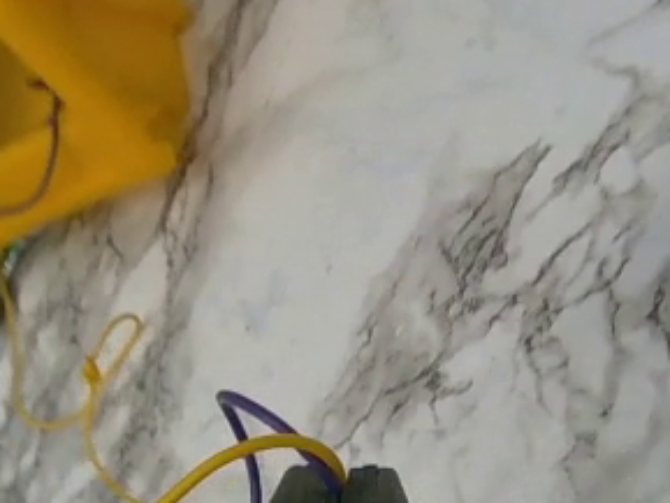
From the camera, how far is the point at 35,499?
0.358 m

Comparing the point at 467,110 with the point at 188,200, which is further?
the point at 188,200

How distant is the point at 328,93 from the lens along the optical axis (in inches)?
10.83

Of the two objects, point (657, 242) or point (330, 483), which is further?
point (657, 242)

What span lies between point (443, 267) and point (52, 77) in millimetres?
120

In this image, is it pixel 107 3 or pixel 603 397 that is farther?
pixel 107 3

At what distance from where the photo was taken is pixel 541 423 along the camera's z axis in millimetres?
219

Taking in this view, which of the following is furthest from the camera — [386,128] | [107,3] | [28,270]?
[28,270]

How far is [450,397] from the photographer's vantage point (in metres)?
0.237

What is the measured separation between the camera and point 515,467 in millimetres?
223

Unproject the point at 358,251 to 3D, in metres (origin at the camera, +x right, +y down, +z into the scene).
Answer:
(0.007, 0.000, 0.262)

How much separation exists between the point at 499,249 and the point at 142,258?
0.470 ft

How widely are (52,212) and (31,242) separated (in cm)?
6.5

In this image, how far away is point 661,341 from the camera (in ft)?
0.664

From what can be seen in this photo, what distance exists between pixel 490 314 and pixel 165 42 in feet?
0.486

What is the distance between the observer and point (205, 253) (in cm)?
30.5

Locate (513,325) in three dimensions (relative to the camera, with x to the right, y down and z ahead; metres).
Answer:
(0.045, 0.019, 0.228)

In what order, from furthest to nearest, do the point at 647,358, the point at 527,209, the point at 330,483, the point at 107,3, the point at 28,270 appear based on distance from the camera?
the point at 28,270 → the point at 107,3 → the point at 527,209 → the point at 647,358 → the point at 330,483

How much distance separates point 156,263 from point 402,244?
10.5cm

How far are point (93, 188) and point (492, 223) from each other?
0.133 metres

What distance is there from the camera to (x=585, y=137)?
0.220m

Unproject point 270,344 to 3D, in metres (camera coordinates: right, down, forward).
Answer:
(-0.020, 0.029, 0.282)

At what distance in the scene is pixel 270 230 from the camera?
0.286 metres
